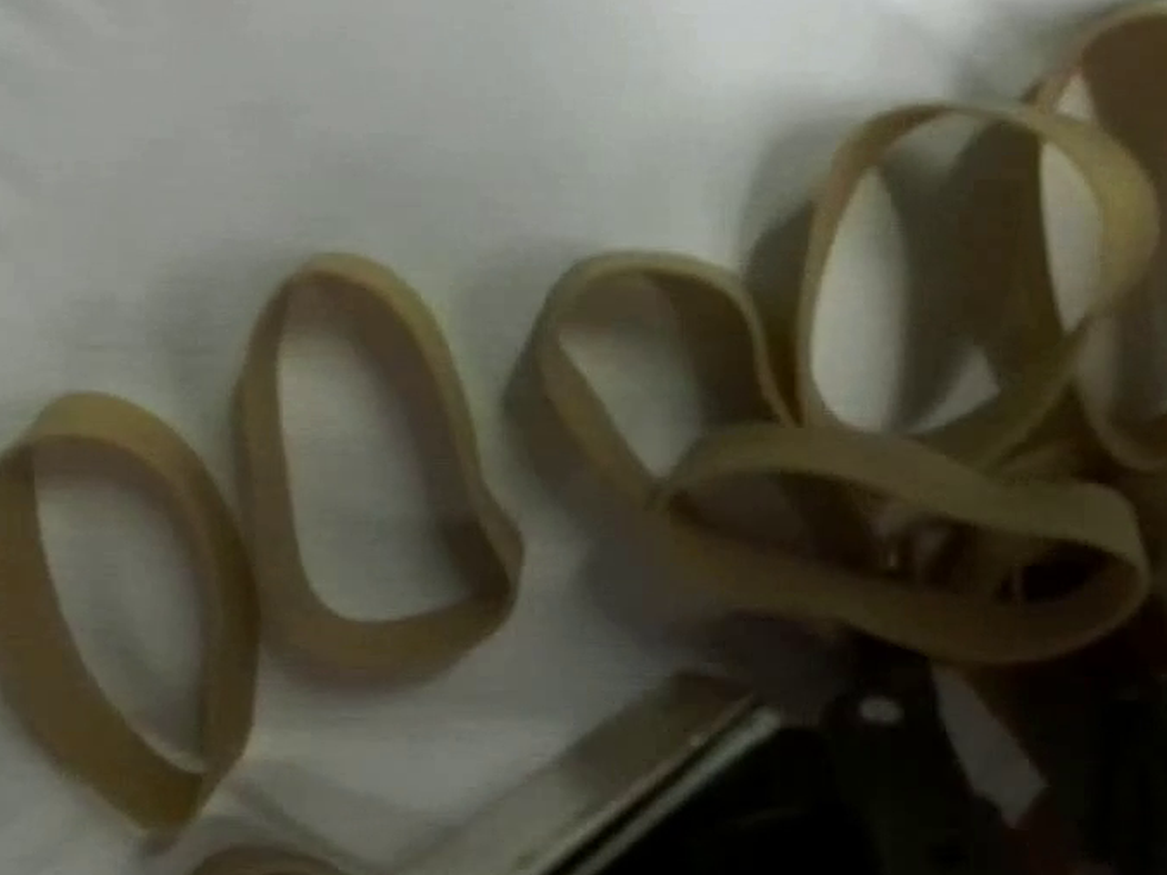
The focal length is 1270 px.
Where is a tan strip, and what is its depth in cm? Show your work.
Location: (97, 427)
Endpoints: (62, 397), (169, 825)
Apparent span = √((169 - 62)² + (825 - 397)²) = 441 px
Physical span ≈ 5.6 cm
Depth = focal length · physical span / apparent span = 1270 · 5.6 / 441 = 16.1 cm
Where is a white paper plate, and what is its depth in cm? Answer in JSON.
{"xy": [28, 116], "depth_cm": 14.0}
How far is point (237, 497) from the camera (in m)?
0.157
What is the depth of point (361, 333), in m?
0.151
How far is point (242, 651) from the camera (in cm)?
15.9
